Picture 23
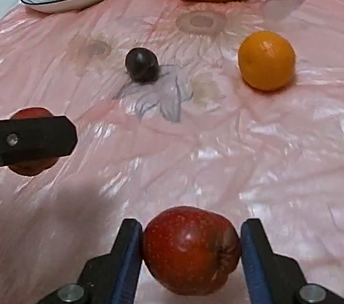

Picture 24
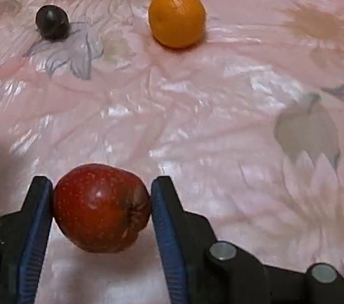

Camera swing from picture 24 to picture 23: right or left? left
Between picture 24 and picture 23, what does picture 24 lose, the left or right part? left
